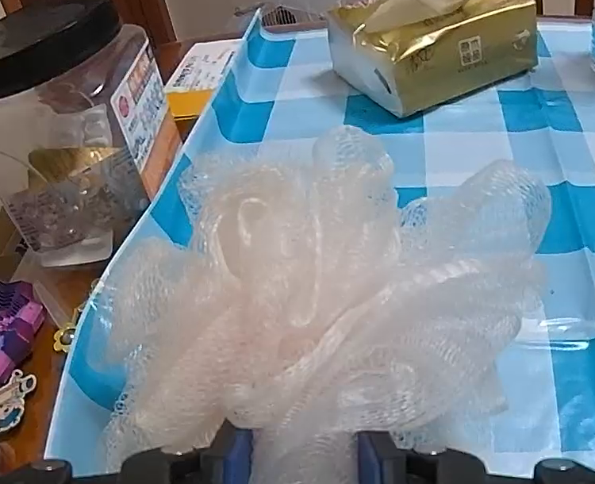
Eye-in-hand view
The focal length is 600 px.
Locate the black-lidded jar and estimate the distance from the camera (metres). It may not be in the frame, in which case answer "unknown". (66, 123), 0.266 metres
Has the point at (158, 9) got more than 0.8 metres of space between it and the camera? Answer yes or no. yes
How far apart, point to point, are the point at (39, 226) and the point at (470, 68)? 0.299 metres
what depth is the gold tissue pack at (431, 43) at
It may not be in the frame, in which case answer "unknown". 0.369 metres
